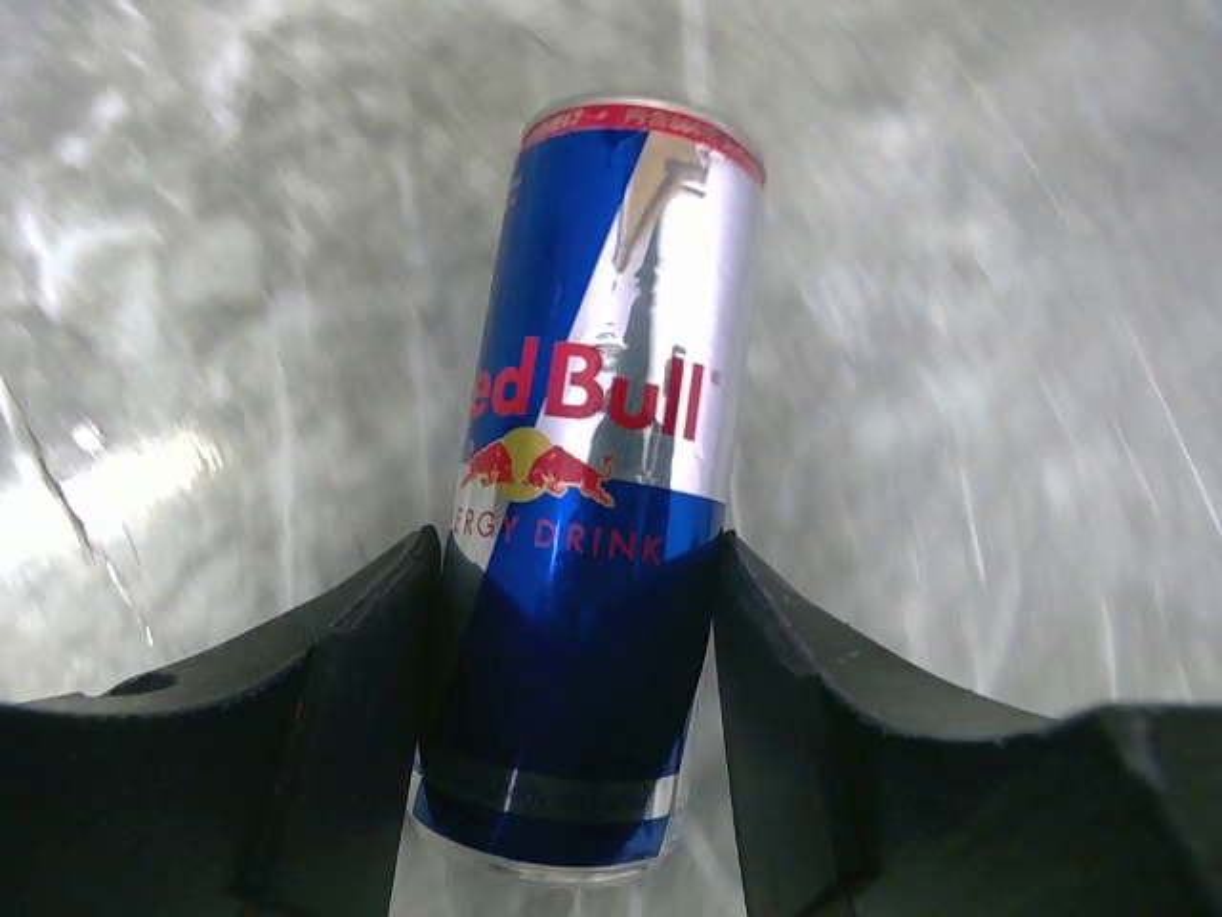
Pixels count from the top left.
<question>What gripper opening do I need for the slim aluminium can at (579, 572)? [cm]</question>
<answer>About 4.8 centimetres, judging by the image.</answer>
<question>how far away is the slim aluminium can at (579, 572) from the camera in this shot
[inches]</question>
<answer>Roughly 4.8 inches.</answer>
